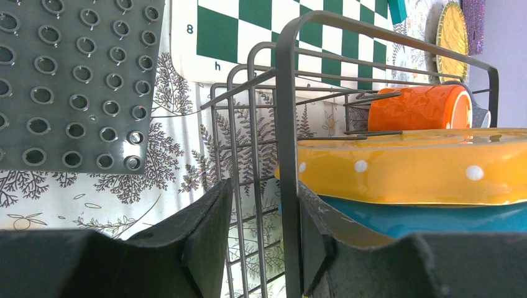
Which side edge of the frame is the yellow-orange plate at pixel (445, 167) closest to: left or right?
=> right
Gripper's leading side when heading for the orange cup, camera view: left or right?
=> right
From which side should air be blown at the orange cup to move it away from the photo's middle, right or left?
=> left
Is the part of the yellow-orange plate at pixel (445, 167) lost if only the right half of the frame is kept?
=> no
